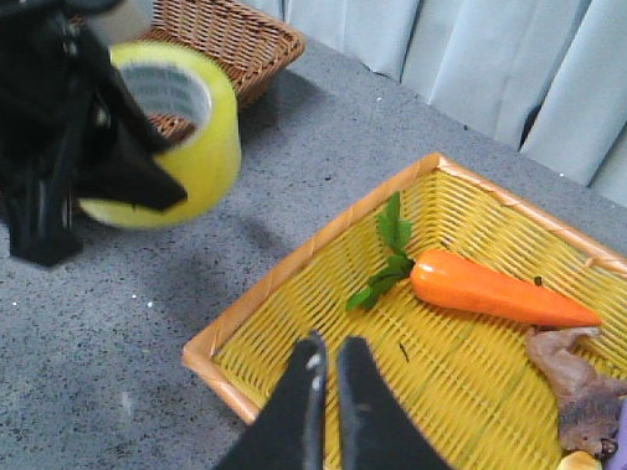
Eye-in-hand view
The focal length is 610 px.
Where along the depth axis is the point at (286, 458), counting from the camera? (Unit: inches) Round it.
3 in
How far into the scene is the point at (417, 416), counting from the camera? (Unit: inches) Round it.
16 in
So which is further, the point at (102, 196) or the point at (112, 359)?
the point at (112, 359)
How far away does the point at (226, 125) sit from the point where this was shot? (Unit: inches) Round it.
14 in
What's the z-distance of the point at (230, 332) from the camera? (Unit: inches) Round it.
15 in
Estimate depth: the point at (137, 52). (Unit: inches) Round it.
14 in
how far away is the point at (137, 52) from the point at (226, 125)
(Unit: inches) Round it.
3 in
